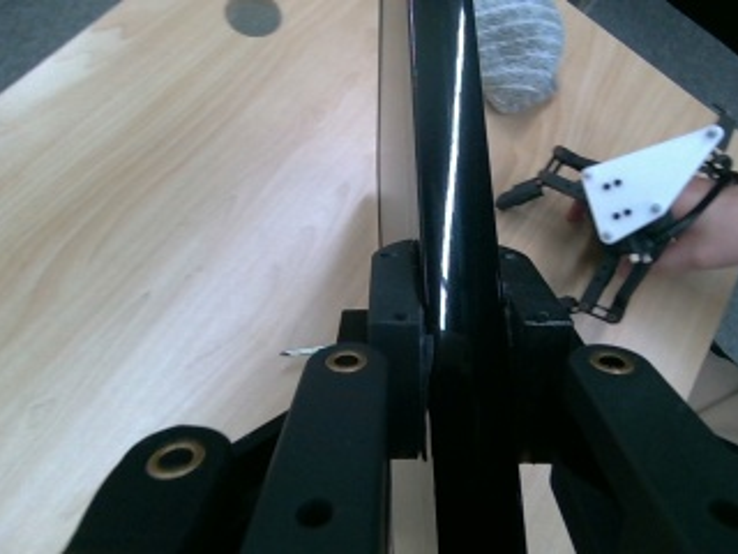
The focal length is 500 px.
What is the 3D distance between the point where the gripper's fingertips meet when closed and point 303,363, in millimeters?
283

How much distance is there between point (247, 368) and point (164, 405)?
0.060 m

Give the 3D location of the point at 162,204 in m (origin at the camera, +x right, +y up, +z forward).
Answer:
(-0.159, 0.056, 0.395)

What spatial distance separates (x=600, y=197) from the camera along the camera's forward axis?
0.322 metres

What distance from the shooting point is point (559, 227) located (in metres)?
0.446

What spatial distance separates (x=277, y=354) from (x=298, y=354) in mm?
15

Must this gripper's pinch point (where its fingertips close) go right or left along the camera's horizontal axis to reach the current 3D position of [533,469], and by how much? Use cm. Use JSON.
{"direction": "right", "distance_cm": 11.3}

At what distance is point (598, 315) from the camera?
37.8 centimetres

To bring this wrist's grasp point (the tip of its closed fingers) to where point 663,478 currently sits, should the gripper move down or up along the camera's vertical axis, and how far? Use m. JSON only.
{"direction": "down", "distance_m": 0.020}

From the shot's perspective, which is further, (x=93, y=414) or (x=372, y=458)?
(x=93, y=414)

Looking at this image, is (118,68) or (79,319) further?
(118,68)

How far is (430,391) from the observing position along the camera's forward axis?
8.2cm

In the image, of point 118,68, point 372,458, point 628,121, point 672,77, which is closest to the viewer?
point 372,458

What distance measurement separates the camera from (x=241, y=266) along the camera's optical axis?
0.392 m

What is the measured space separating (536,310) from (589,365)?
13 millimetres

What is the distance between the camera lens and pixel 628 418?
0.202 feet

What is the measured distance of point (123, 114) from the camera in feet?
1.346

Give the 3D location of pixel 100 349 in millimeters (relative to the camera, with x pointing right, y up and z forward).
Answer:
(-188, -51, 360)

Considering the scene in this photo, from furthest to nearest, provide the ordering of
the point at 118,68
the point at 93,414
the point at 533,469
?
the point at 118,68 → the point at 533,469 → the point at 93,414

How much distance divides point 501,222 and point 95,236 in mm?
325

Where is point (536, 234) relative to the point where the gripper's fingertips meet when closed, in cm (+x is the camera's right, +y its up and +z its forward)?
(13.4, 4.0, 32.9)

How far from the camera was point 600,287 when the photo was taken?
368mm

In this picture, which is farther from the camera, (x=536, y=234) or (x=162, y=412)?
(x=536, y=234)

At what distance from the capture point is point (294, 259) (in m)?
0.400

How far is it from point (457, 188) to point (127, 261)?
0.349 meters

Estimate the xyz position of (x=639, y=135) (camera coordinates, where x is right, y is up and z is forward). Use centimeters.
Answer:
(27.5, 14.4, 49.1)
